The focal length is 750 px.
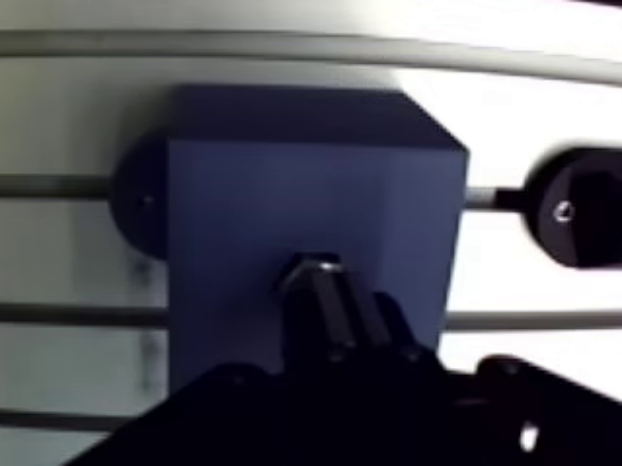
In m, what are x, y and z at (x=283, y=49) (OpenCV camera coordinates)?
(-0.008, -0.060, 0.241)

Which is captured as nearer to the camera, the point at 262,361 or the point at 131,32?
the point at 262,361

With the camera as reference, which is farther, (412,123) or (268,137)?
(412,123)

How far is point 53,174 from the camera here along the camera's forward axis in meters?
0.247

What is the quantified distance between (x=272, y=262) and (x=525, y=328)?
14.8cm

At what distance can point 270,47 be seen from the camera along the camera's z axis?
24.0cm

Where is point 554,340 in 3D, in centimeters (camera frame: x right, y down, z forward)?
(10.1, 4.3, 29.4)

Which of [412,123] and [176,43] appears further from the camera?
[176,43]

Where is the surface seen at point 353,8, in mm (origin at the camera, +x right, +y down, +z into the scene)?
(15, -72, 235)

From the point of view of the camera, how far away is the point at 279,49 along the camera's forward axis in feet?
0.789

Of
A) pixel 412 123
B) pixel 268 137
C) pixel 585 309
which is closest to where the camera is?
pixel 268 137

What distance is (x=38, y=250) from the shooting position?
253 millimetres

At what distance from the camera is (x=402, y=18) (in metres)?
0.237

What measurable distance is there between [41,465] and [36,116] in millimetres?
150

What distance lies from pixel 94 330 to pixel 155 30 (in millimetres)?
113

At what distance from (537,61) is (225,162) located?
136 millimetres

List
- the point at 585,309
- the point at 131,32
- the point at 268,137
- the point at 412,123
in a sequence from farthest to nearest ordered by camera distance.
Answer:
the point at 585,309, the point at 131,32, the point at 412,123, the point at 268,137

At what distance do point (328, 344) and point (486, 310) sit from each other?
0.512 ft

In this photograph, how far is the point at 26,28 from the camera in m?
0.223

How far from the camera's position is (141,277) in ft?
0.858

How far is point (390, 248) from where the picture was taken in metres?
0.190

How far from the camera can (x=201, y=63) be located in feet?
0.772

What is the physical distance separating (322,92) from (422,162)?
6.1 centimetres
